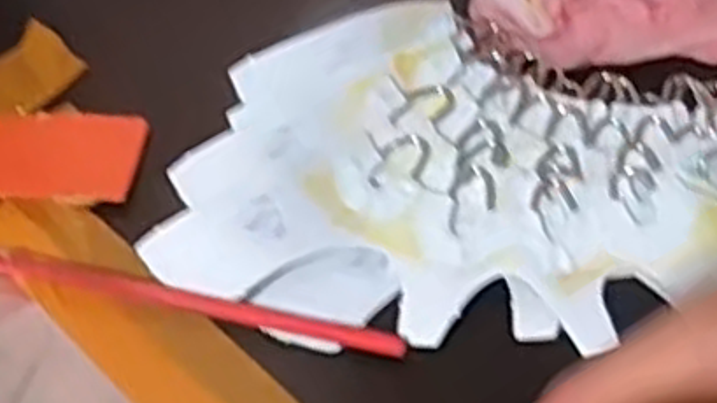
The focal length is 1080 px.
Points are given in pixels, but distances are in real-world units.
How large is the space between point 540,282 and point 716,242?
2.56 inches

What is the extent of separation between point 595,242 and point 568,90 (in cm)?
8.4

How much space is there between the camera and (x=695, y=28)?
0.467 metres

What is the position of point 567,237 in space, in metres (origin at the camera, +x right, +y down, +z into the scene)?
(0.078, 0.014, 0.404)

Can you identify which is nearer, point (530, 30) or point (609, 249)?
point (609, 249)

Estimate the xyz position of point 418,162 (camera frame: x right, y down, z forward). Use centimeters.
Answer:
(2.4, -1.6, 42.7)

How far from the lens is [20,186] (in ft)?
1.480

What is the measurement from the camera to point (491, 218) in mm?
410

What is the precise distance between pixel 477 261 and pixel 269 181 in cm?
8.6

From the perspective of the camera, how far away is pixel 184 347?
0.398 m

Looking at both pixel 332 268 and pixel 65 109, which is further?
pixel 65 109

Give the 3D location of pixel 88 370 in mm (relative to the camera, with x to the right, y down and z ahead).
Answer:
(-97, 61, 395)

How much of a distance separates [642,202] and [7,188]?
0.838 ft

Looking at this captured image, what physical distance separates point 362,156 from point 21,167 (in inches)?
5.74

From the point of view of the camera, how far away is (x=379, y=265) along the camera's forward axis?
1.335 feet

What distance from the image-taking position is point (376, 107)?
0.439 m

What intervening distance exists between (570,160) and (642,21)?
0.091 m

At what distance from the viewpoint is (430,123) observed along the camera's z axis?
0.437 metres

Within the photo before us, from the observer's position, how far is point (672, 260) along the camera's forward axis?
397mm

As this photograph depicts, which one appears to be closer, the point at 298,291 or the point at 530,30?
the point at 298,291

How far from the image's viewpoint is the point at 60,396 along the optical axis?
39.0 centimetres
